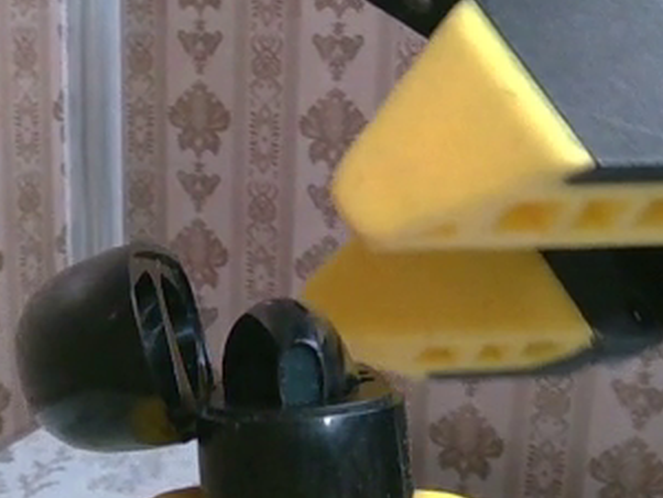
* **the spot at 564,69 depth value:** 13.2 centimetres.
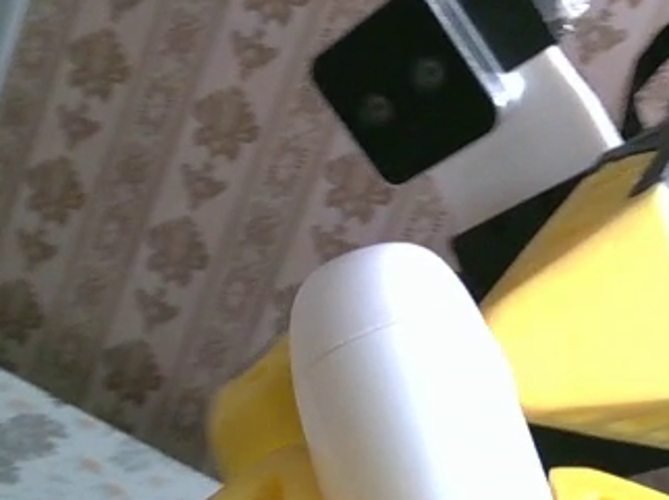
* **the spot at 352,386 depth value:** 7.2 centimetres.
